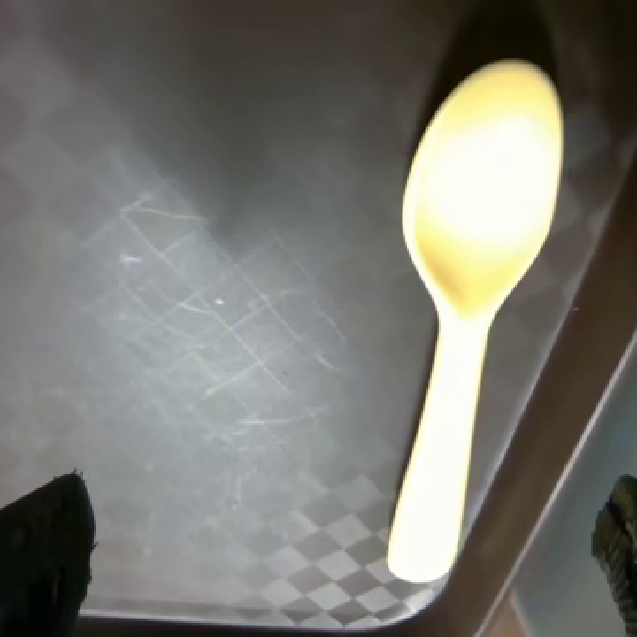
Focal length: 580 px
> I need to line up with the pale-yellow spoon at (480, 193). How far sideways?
1.2 inches right, approximately.
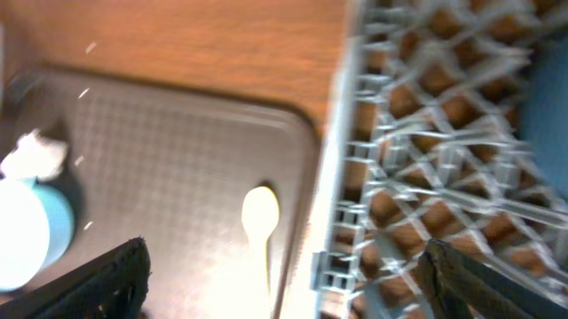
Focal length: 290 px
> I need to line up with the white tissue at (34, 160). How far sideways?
11.3 inches left, approximately.
